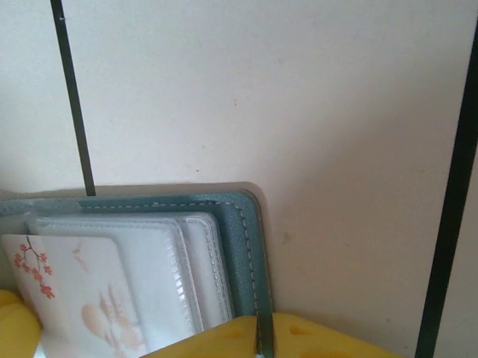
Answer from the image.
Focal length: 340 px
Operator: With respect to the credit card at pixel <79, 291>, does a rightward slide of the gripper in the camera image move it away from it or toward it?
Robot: away from it
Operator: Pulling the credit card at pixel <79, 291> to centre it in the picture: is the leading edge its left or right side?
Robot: right
